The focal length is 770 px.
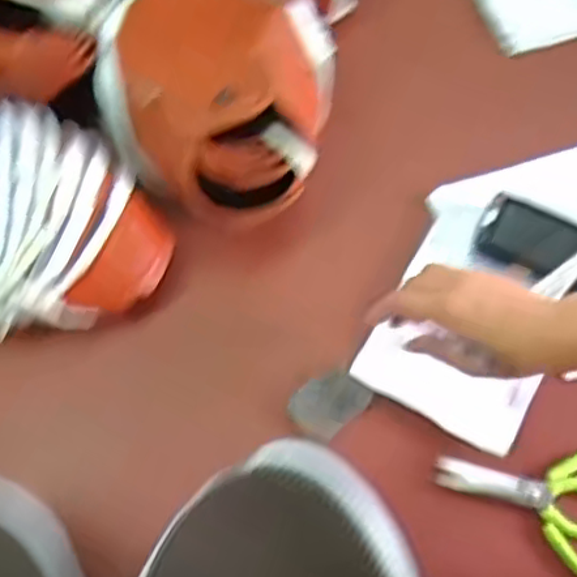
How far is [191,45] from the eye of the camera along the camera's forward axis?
63.2cm

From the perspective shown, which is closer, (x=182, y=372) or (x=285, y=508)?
(x=285, y=508)

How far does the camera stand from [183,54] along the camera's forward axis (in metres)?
0.640

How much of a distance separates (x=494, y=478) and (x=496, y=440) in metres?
0.032

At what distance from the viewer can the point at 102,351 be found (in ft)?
2.380

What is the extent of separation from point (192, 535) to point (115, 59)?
0.408 metres

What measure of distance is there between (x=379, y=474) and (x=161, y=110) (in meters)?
0.367

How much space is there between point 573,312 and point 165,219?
0.351 metres

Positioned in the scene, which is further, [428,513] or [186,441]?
[186,441]

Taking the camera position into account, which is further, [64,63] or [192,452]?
[192,452]

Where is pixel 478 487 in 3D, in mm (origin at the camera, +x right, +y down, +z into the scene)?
(159, 167, 650)

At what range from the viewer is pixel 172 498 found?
0.748m

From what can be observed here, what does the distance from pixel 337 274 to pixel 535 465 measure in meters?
0.266

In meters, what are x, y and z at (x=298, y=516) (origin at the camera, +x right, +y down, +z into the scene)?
(0.006, 0.154, 0.517)

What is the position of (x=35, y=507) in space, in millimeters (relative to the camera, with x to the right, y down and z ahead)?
(-177, 153, 528)

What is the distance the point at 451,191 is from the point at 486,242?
0.064 m

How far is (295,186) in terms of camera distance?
67.6 centimetres

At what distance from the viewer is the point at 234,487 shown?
519 millimetres

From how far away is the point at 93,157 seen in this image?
68.0 centimetres

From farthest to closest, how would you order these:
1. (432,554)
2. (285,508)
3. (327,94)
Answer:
1. (327,94)
2. (432,554)
3. (285,508)

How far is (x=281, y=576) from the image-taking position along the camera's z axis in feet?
1.678

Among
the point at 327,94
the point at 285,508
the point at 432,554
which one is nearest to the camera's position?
the point at 285,508

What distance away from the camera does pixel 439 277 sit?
61.0cm
